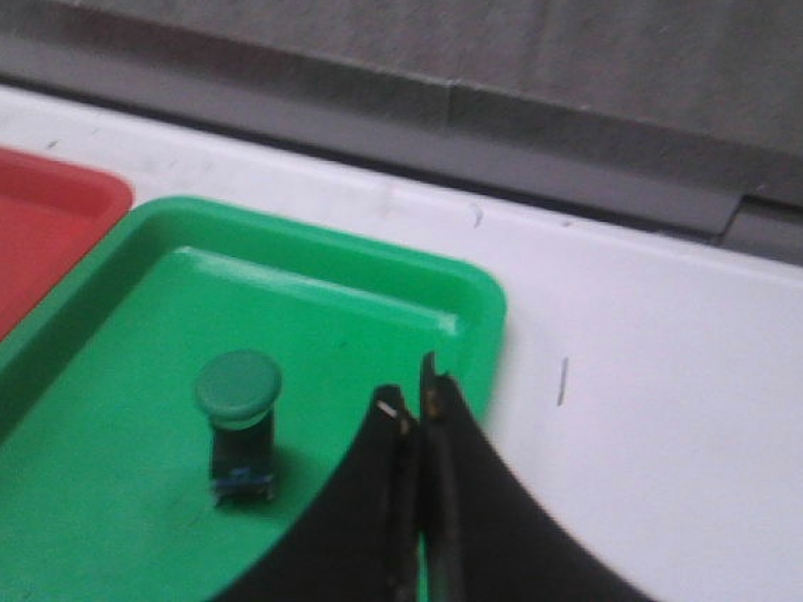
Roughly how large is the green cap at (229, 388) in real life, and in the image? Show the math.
Real size ~ 3.7 cm
Edge pixels: (195, 388), (280, 388)
Apparent size = 280 - 195 = 85 px
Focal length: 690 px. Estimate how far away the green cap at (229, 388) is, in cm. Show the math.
Distance from the camera = focal length * real size / apparent size = 690 * 3.7 / 85 = 30.0 cm
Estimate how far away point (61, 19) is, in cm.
56.4
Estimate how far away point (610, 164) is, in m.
0.522
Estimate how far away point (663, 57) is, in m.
0.529
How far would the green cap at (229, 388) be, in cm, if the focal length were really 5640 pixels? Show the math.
Distance from the camera = focal length * real size / apparent size = 5640 * 3.7 / 85 = 245.5 cm
